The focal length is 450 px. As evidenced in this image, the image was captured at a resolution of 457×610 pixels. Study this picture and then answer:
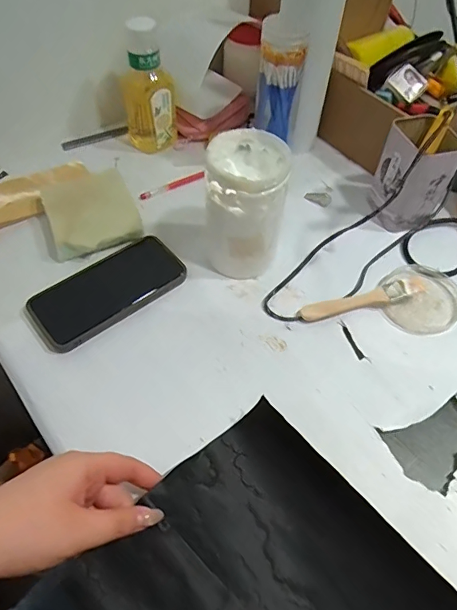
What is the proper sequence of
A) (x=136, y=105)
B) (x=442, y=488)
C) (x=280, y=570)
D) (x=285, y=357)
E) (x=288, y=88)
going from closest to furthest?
(x=280, y=570) → (x=442, y=488) → (x=285, y=357) → (x=288, y=88) → (x=136, y=105)

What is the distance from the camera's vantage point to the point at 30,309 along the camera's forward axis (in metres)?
0.484

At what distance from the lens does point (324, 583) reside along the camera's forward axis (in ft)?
1.142

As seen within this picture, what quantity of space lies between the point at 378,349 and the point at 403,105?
32.0 centimetres

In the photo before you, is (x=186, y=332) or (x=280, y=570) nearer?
(x=280, y=570)

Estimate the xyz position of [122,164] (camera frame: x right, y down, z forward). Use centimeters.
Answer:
(-14.9, -19.6, 63.4)

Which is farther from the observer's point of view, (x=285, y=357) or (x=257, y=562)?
(x=285, y=357)

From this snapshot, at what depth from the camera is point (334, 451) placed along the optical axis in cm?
40.1

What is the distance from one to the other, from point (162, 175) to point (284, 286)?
0.783ft

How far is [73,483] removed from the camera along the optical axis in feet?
1.038

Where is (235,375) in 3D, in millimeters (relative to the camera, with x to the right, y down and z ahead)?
(7, 70, 450)

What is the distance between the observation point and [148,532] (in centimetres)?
34.3

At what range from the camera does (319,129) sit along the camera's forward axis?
0.659m

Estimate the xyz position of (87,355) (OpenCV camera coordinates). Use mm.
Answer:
(-146, 52, 470)

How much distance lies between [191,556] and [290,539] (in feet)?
0.263

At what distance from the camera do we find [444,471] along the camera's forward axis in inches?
15.81

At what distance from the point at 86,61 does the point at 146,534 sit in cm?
56.9

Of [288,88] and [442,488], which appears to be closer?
[442,488]

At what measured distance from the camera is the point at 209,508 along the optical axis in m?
0.368

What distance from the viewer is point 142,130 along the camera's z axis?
2.106 feet

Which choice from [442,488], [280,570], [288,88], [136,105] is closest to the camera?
[280,570]

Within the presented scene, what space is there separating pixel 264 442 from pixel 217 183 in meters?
0.241

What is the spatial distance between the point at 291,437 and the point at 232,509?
0.255 feet
